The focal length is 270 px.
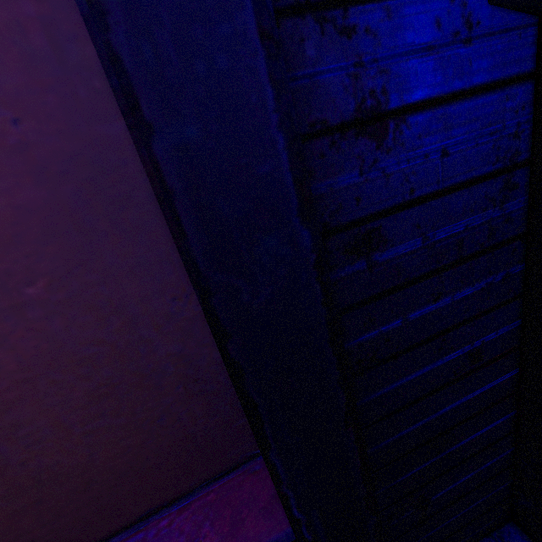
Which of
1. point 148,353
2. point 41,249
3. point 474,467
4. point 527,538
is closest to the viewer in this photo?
point 41,249

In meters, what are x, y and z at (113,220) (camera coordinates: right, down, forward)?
(-0.78, -0.25, 1.33)

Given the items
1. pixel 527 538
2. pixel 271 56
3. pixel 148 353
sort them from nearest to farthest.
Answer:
pixel 271 56 < pixel 148 353 < pixel 527 538

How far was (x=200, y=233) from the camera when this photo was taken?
28.5 inches

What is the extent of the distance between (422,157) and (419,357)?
0.98m

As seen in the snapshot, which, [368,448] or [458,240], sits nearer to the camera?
[458,240]

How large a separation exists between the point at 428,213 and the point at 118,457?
7.17 ft

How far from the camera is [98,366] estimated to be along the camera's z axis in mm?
1483

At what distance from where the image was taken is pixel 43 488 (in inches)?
61.0

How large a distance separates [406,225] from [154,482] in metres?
2.17

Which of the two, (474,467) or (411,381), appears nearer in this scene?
(411,381)

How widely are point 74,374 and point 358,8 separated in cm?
203

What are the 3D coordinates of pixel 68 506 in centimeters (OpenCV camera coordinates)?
(-122, 141, 162)

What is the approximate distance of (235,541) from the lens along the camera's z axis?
62.4 inches

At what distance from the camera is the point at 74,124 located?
119cm

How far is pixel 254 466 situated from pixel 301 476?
1.09 metres

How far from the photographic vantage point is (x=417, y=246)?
3.98 feet

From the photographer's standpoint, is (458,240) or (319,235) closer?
(319,235)

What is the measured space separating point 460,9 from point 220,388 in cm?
215

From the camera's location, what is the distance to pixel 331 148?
98 centimetres

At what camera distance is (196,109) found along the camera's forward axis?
25.4 inches

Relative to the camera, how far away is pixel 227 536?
1617mm

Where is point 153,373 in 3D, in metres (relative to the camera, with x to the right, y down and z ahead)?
(-0.69, 0.61, 1.60)
